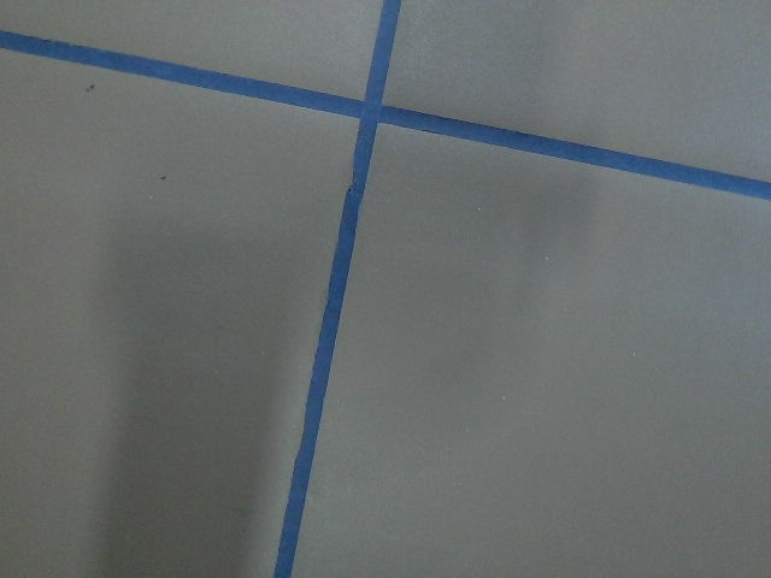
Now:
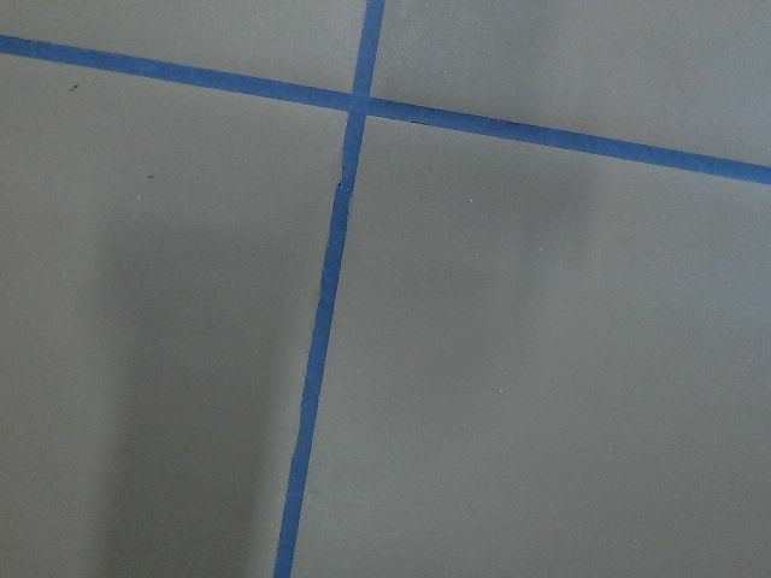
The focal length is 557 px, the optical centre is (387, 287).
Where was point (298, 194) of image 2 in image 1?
[308, 198]
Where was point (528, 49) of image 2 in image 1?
[538, 62]
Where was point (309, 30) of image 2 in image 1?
[323, 37]
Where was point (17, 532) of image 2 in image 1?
[19, 527]
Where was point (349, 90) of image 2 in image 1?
[362, 98]
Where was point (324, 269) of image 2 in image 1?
[332, 272]
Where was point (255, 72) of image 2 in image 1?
[270, 77]
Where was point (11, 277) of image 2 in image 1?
[22, 273]
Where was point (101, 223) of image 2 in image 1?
[113, 221]
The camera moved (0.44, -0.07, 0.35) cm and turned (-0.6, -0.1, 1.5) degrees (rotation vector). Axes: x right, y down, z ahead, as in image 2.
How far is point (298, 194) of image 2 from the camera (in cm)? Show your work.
Match in image 1: (308, 198)
Lens distortion: small
Without the rotation = (308, 198) rotated by (0.6, 0.1, -1.5) degrees = (306, 194)
Parallax in x = 306 - 298 = 8 px, too small to triangulate
Depth by eye ≈ 31.7 cm
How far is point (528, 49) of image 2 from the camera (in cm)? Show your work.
Match in image 1: (538, 62)
Lens distortion: small
Without the rotation = (538, 62) rotated by (0.6, 0.1, -1.5) degrees = (534, 51)
Parallax in x = 534 - 528 = 6 px, too small to triangulate
Depth by eye ≈ 31.7 cm
